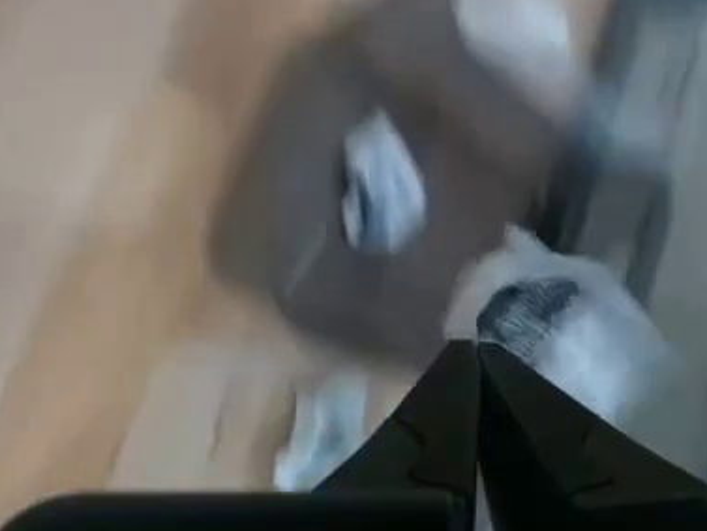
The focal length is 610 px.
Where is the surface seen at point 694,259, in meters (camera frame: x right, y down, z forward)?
(1.174, -0.019, 1.980)

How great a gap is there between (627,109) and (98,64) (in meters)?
0.27

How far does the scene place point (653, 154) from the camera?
30.5 centimetres

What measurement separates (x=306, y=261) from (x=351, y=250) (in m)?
0.02

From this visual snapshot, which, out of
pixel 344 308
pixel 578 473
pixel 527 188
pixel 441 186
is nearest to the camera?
pixel 578 473

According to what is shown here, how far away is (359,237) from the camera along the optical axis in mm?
279

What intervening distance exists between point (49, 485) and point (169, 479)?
0.04 meters

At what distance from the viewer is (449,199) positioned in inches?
12.28

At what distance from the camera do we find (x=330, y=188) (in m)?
0.27

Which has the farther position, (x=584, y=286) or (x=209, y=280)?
(x=584, y=286)

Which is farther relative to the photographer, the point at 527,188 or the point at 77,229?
the point at 527,188

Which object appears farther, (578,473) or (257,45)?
(257,45)

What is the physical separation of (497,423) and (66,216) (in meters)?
0.19

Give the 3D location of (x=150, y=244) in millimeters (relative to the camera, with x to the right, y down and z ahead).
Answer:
(-75, -8, 238)

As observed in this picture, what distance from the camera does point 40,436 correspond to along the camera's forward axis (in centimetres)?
22.5

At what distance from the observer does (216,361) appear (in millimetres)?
256

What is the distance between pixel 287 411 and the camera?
0.27 m

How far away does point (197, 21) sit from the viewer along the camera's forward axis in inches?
9.44

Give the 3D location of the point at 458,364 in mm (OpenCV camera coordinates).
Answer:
(16, 15, 92)

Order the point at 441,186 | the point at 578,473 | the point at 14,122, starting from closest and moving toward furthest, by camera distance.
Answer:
the point at 578,473
the point at 14,122
the point at 441,186

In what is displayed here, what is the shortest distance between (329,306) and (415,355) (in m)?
0.06

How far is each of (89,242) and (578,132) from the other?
0.27 metres

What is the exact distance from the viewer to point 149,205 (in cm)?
23.7
